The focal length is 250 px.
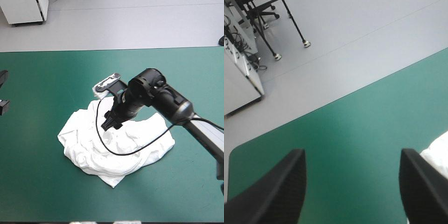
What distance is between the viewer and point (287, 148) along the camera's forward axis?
2.454ft

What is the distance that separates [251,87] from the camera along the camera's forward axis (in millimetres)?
2414

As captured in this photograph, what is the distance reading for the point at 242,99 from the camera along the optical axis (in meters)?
2.46

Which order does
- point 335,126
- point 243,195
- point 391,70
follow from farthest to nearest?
point 391,70 → point 335,126 → point 243,195

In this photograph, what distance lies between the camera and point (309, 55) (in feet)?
8.98

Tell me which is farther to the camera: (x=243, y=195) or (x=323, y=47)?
(x=323, y=47)

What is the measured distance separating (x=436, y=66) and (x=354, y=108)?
0.29 metres

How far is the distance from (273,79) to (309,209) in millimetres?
2246

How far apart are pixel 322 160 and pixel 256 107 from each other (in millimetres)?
1938

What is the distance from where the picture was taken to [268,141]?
800 millimetres

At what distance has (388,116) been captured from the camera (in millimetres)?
690

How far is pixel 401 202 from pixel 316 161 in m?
0.25

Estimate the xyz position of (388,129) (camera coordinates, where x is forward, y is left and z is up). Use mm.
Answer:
(663, -141, -47)

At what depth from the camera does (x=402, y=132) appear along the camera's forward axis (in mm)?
639

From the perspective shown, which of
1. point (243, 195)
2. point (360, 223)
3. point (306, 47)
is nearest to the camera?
point (243, 195)

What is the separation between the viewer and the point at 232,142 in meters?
2.25

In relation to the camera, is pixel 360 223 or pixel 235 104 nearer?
pixel 360 223

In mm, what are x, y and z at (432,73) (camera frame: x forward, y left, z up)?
(738, -296, 117)

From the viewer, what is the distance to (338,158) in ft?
2.17

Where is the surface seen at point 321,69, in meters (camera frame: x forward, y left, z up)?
(2.478, 0.143, 0.430)

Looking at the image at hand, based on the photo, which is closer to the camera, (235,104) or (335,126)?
(335,126)

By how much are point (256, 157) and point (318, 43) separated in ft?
7.49

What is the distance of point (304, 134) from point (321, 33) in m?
2.43
